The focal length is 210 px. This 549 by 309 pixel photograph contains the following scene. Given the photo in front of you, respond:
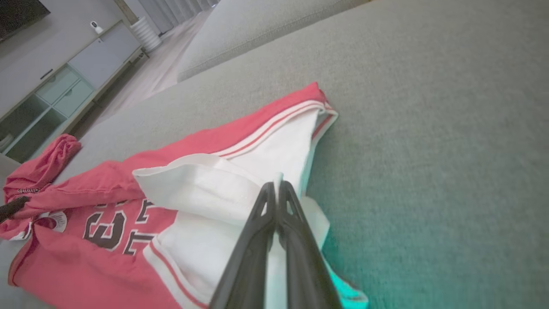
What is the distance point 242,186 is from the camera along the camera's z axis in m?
0.133

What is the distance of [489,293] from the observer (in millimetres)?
89

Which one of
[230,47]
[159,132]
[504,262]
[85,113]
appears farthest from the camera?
[85,113]

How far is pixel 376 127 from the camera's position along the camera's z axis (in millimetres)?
153

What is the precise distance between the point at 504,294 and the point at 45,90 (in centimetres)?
270.8

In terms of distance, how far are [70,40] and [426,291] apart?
3.498 m

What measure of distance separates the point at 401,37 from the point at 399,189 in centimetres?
16.6

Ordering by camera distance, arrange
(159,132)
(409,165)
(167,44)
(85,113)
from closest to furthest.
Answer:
(409,165)
(159,132)
(85,113)
(167,44)

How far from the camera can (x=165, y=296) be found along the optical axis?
0.457ft

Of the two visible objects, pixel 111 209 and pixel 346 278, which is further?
pixel 111 209

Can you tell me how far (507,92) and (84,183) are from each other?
40.2cm

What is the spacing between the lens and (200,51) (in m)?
0.589

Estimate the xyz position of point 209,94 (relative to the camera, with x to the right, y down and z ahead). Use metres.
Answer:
(-0.092, -0.110, 0.298)

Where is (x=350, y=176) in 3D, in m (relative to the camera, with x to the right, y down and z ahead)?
(0.051, 0.003, 0.142)

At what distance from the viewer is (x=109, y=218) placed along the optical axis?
0.225m

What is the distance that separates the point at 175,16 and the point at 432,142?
4.399 meters

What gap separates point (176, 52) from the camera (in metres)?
2.269

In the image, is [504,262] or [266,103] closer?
[504,262]

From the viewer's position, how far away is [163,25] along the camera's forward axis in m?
3.433

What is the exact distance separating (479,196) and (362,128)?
0.262ft

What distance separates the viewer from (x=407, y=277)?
105mm

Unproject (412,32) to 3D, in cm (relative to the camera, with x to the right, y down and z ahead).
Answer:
(13.4, -13.6, 19.9)

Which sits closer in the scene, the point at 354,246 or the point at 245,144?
the point at 354,246
